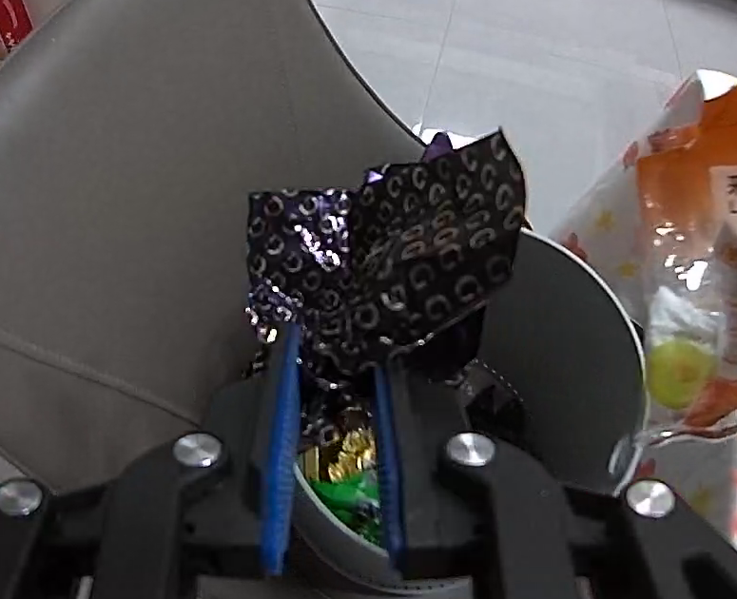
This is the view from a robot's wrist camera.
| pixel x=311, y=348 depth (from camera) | 12.2cm |
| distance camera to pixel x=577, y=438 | 41.2cm |
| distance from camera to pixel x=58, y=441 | 27.0cm |
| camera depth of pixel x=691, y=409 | 13.0cm |
